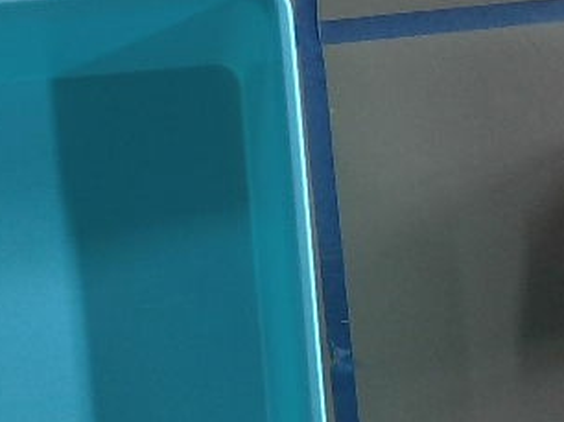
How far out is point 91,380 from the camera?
13.79 inches

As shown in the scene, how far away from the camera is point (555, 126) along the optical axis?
37.2 cm

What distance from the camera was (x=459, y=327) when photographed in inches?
14.47

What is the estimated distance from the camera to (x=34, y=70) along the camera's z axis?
1.102 ft

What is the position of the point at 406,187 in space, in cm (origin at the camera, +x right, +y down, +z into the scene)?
(5.1, -1.0, 36.5)

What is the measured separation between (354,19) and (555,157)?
10.2 centimetres

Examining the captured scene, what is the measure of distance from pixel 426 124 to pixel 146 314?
14.1cm

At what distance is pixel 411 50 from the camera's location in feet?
1.200

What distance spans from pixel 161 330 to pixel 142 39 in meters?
0.121

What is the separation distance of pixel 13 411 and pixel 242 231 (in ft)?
0.399

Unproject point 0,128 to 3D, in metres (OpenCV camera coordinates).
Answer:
(-0.116, -0.035, 0.347)

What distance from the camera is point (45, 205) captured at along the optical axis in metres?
0.349

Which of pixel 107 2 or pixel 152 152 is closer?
pixel 107 2

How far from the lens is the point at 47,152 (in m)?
0.349

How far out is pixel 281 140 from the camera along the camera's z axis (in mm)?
277

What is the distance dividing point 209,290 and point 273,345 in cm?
3.7

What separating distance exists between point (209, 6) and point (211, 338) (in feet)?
0.467

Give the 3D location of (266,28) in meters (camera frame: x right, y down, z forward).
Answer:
(-0.005, -0.059, 0.279)

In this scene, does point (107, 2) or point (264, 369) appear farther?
point (264, 369)

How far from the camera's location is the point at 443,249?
367 millimetres

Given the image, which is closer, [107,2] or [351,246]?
[107,2]
